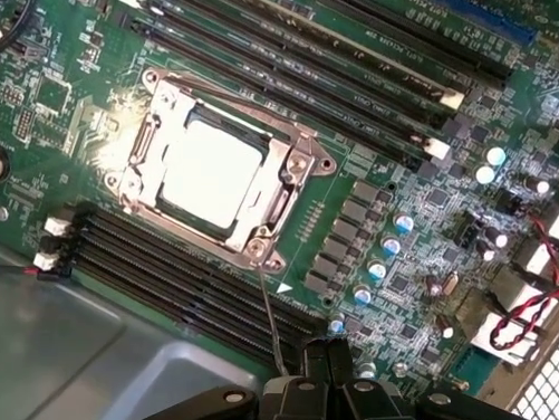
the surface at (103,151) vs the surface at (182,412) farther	the surface at (103,151)
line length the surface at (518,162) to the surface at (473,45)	57 mm
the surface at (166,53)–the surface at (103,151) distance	60 mm
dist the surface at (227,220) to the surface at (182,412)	131 mm
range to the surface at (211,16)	203 mm
